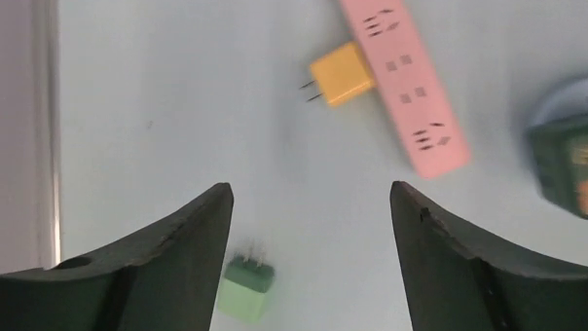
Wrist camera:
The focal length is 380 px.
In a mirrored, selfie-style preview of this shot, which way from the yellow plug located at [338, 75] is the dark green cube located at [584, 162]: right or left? left
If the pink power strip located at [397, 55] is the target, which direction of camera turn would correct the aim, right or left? right
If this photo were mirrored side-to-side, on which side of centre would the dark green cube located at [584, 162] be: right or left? left
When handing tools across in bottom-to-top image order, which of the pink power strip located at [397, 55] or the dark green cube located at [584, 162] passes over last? the pink power strip
